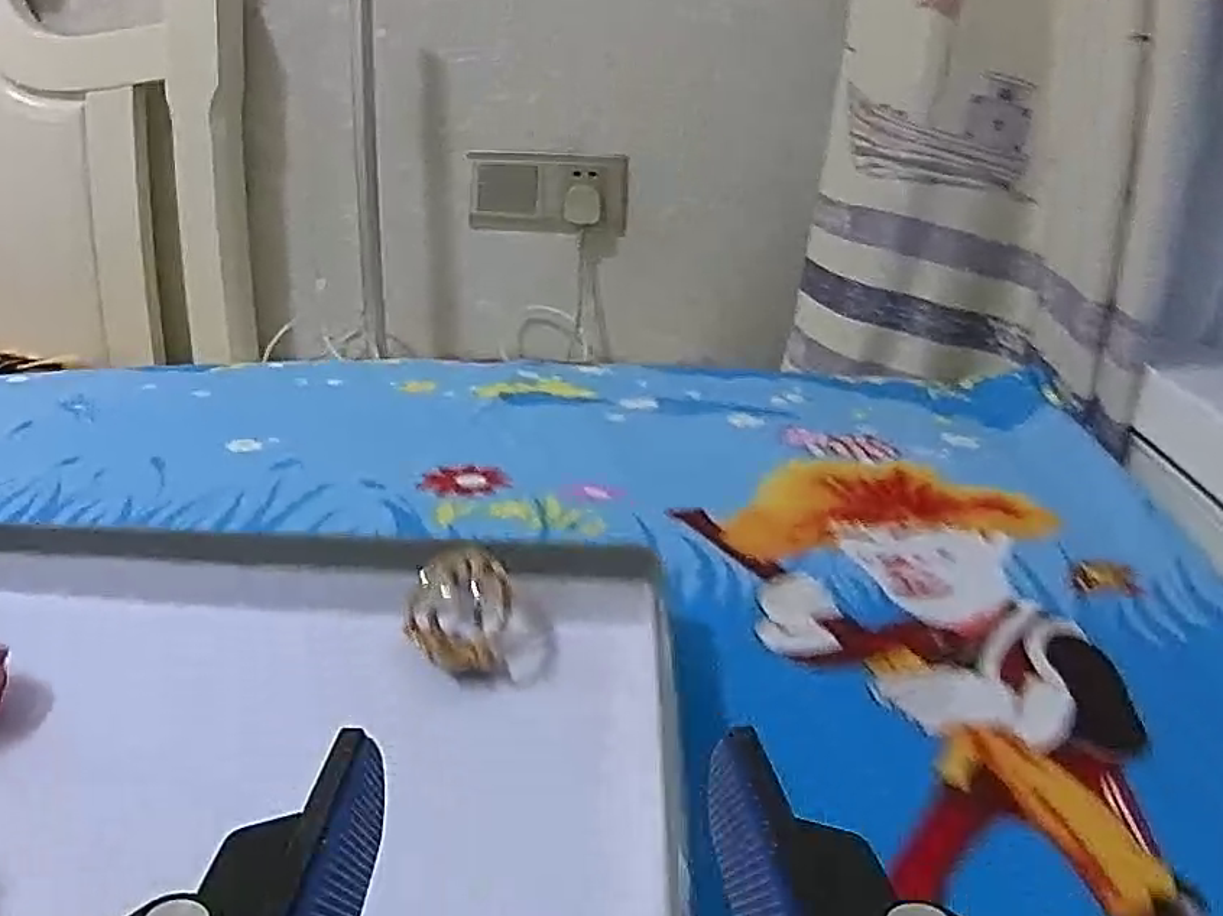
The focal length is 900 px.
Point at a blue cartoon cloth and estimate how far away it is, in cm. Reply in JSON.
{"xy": [983, 662], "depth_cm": 28.6}
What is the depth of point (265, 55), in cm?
87.7
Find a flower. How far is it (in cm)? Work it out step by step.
Position in the image: (461, 478)
Edges: (421, 481), (509, 481)
Span in pixels = 509 − 421 = 88 px
Physical span ≈ 4.1 cm
Distance from the camera = focal length × physical span ÷ span in pixels = 900 × 4.1 ÷ 88 = 41.9 cm
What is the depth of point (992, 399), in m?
0.515
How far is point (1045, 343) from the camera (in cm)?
53.8
